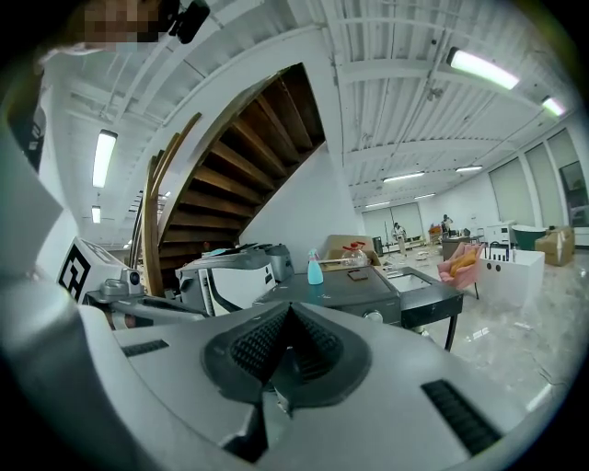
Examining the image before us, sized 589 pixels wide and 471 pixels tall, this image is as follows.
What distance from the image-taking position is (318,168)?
1.996 m

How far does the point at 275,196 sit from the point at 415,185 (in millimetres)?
5197

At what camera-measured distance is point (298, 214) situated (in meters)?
2.040

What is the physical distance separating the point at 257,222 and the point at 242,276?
1.480m

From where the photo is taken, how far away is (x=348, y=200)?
236.9cm

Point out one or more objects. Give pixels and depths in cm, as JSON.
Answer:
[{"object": "dial", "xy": [372, 315], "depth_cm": 38.3}]

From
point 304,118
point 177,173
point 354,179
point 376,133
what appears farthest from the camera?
point 354,179

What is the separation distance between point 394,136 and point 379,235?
173.28 inches

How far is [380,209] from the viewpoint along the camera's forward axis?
5.412 m

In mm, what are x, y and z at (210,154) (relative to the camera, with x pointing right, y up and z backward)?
(-754, 701, -1024)

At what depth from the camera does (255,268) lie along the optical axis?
90.2 centimetres

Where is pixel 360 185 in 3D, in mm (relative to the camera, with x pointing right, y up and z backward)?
(2190, 1569, -4216)

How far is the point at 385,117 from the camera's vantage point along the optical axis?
1.483 m

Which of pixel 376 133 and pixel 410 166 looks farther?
pixel 410 166

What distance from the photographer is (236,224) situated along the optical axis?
2142 millimetres

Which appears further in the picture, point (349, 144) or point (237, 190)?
point (349, 144)

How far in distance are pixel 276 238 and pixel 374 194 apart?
4.634 meters

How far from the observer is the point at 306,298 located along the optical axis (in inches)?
21.48
